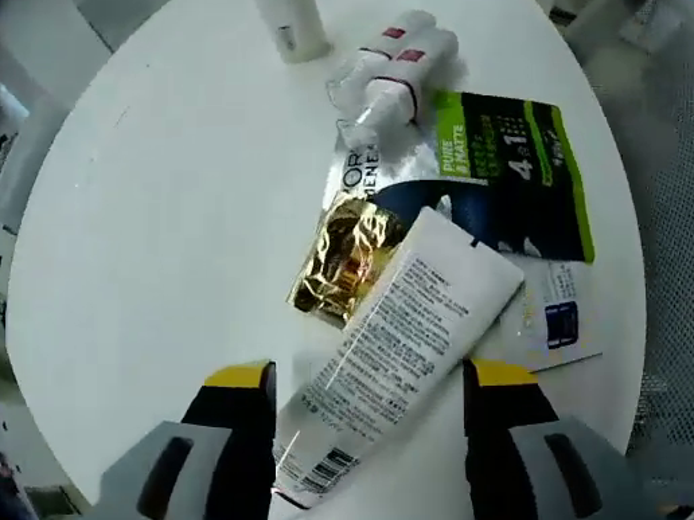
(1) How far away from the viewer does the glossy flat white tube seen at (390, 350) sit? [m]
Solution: 0.11 m.
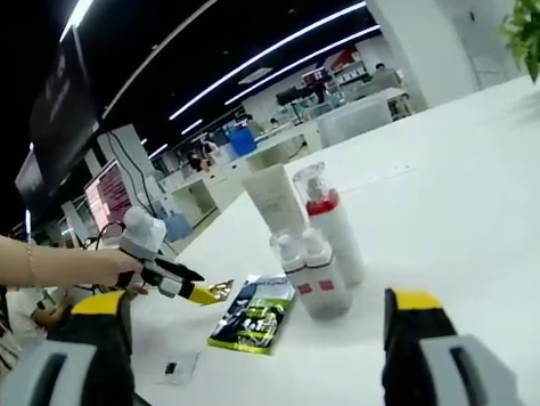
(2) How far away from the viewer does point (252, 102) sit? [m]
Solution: 5.23 m.
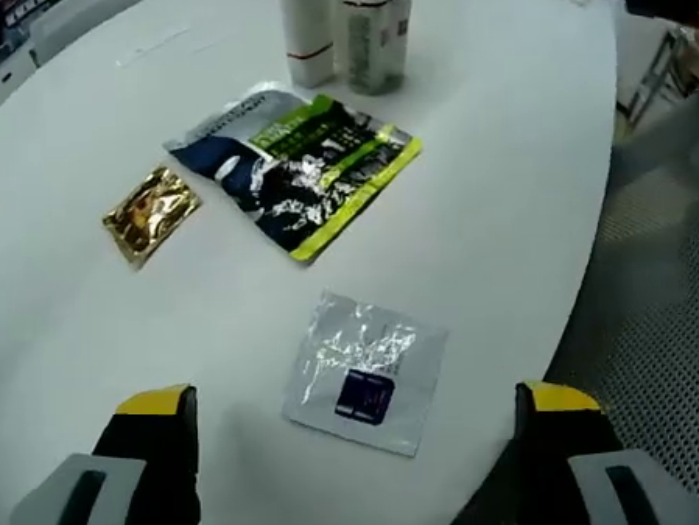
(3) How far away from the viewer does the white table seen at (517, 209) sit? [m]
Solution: 0.19 m.
